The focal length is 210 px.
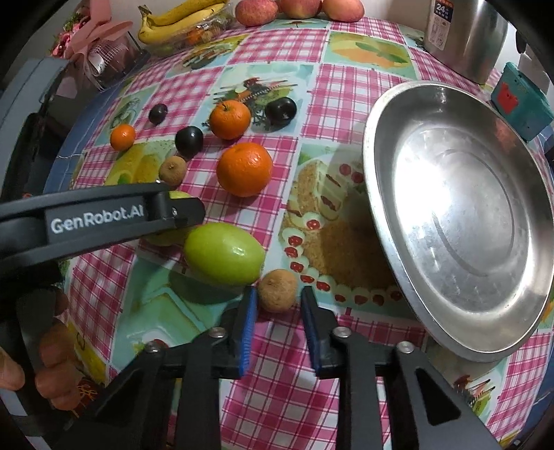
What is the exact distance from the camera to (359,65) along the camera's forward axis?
16.9cm

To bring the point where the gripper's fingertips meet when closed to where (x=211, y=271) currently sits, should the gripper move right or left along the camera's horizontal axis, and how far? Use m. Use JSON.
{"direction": "left", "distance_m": 0.038}

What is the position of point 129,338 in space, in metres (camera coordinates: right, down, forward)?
(-0.132, 0.091, 0.142)

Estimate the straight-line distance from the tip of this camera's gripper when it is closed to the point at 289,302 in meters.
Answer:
0.013

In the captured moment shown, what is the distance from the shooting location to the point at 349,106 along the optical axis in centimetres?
15.9

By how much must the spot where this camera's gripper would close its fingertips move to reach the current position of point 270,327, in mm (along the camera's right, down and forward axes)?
(-5, 23, 2)

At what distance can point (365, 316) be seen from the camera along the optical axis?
122mm

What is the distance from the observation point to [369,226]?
0.135m

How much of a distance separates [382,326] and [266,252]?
0.309 feet

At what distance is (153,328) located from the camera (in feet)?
0.468

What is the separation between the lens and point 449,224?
0.398ft

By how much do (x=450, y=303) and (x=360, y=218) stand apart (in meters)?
0.093

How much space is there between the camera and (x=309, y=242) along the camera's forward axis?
0.141 metres

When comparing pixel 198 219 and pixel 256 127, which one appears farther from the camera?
pixel 256 127

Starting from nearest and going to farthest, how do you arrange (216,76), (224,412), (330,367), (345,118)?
(330,367) → (224,412) → (345,118) → (216,76)

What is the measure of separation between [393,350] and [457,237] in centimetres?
11.5

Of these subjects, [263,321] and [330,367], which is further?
[263,321]

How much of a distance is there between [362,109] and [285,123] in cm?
7.3

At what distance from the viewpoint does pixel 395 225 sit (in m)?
0.121

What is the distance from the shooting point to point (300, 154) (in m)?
0.157

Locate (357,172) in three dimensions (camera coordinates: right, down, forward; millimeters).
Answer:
(60, -49, 145)

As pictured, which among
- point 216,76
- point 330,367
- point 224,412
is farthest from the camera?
point 216,76

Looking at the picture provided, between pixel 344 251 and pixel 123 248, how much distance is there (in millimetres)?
201

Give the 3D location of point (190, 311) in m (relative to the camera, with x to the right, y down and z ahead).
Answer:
(-0.064, 0.055, 0.143)

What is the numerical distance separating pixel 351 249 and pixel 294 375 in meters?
0.092

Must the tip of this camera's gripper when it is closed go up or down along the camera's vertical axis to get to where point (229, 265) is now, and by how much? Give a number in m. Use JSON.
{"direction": "up", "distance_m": 0.021}
